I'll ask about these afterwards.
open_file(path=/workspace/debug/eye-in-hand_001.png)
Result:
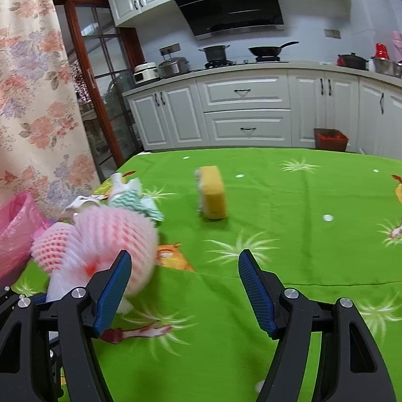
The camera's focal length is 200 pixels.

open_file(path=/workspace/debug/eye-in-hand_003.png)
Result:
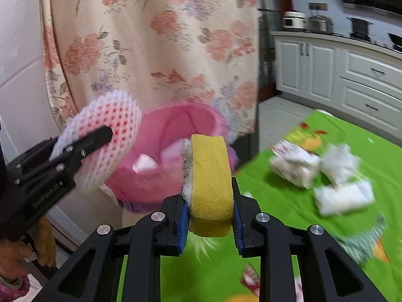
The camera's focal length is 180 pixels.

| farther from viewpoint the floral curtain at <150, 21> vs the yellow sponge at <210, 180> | floral curtain |
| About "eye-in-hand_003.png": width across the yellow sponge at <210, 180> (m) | 0.028 |
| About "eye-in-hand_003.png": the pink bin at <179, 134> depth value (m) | 0.439 |
